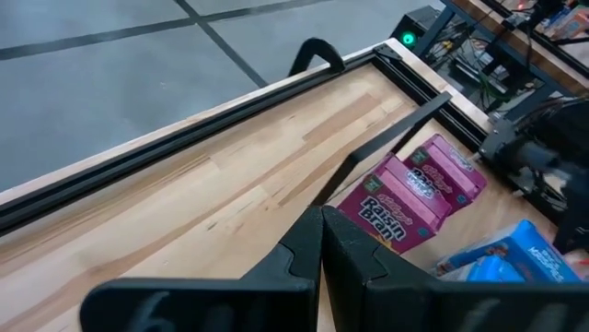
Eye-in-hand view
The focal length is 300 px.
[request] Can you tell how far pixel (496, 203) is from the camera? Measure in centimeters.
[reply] 57.2 cm
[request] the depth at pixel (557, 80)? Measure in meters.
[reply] 1.253 m
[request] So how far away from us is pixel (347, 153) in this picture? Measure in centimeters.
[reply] 50.7 cm
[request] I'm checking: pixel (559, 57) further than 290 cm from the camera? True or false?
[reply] False
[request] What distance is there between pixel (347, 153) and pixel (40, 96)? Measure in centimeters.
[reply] 154.5 cm
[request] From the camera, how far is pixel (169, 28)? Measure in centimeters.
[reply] 192.9 cm
